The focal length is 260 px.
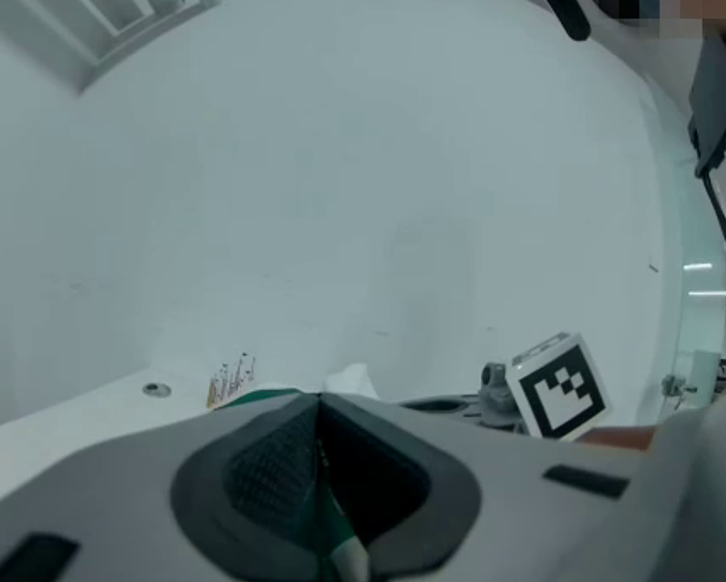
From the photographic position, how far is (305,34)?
1.826 feet

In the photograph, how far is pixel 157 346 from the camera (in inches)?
20.15

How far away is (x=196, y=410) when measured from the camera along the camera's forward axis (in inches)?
17.22

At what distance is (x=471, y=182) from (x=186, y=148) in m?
0.764

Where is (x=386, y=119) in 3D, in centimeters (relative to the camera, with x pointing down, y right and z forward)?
(-44.3, 7.6, 59.3)

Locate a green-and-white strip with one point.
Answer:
(340,550)

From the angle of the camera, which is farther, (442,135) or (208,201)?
(442,135)

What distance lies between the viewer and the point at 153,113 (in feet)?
1.627

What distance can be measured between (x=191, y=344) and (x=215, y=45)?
0.929m

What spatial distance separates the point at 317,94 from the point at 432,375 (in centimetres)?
77.7

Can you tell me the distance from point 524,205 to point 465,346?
0.411 metres

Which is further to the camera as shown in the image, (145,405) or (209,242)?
(209,242)

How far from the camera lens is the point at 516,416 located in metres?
0.174

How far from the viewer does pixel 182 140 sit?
1.691ft

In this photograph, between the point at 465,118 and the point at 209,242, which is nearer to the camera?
the point at 209,242

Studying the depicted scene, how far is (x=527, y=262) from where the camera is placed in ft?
2.104

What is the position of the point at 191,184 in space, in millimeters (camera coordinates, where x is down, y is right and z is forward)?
(-270, -430, 524)

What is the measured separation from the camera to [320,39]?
56.4 cm
